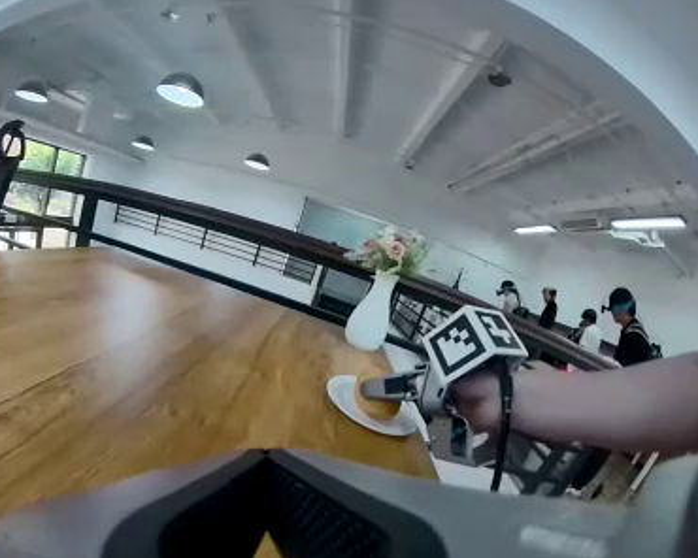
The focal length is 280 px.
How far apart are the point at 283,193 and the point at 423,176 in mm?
2866

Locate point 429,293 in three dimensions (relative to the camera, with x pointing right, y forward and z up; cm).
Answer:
(26.4, 97.2, -4.4)

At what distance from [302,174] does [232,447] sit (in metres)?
5.902

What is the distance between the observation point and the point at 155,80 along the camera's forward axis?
3881 millimetres

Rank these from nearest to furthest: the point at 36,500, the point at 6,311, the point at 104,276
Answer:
the point at 36,500
the point at 6,311
the point at 104,276

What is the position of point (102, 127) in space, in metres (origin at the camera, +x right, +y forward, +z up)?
(-4.352, 3.729, 3.098)

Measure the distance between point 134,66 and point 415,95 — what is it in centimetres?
463.3

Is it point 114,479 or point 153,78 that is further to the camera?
point 153,78

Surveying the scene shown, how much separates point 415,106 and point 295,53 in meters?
1.971

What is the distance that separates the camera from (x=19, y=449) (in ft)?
0.326

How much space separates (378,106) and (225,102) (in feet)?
9.443

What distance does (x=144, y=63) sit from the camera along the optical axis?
10.977 ft

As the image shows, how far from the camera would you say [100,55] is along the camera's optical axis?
288.7cm

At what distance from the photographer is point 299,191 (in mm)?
5629

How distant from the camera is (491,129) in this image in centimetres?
422.7

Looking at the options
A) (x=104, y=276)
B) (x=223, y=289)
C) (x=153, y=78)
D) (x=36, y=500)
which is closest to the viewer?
(x=36, y=500)

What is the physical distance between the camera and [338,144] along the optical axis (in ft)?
18.697

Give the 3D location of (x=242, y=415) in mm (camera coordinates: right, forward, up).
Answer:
(-119, 297, -164)

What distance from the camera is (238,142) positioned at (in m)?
5.390

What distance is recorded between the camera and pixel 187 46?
10.187 feet

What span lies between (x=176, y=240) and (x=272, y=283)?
8.159ft

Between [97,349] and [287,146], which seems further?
[287,146]
